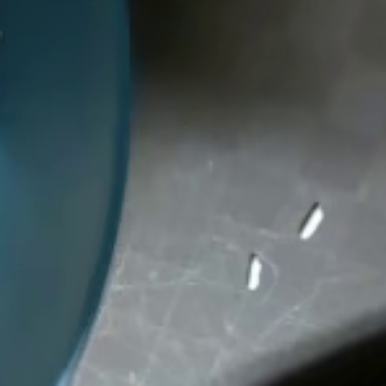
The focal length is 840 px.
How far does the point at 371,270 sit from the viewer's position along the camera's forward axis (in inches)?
6.92

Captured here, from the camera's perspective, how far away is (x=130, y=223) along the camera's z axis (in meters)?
0.166

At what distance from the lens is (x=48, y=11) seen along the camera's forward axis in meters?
0.128

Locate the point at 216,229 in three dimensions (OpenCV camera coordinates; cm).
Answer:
(0.4, 0.7, 16.9)

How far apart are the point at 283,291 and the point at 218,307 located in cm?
1.3

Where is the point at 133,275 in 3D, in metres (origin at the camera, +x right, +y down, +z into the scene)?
(-0.012, 0.016, 0.169)

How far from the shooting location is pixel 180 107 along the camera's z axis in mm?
161

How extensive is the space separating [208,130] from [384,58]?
36mm

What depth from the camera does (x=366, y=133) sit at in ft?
0.551

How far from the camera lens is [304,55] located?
16.2 centimetres

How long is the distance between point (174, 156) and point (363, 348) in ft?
0.180

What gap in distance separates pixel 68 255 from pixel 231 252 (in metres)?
0.049

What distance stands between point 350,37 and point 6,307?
0.264ft

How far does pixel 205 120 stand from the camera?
0.163 m

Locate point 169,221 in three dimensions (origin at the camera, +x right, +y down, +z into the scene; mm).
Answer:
(-5, 5, 167)

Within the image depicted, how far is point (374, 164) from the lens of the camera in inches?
6.68

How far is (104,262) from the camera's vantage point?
0.121 metres

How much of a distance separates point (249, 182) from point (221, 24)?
0.031 metres
